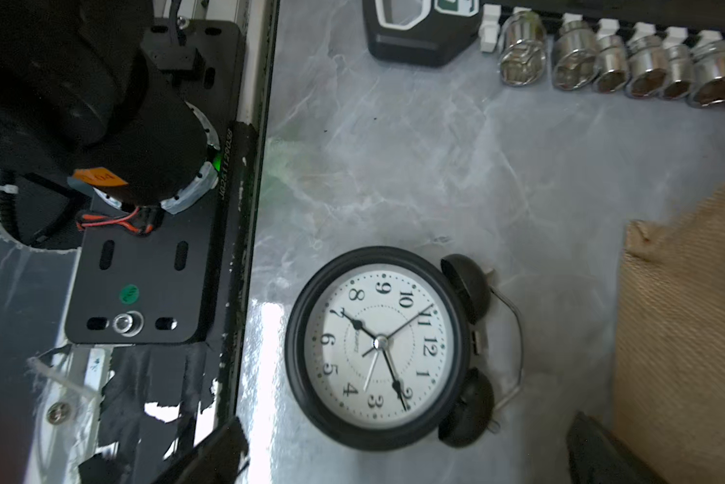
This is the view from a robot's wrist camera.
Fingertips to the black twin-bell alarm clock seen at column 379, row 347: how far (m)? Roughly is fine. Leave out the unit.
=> 0.06
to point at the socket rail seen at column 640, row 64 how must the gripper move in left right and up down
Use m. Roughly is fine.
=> right: 0.16 and up: 0.10
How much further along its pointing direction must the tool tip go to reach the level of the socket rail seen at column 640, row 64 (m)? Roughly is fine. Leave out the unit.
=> 0.19
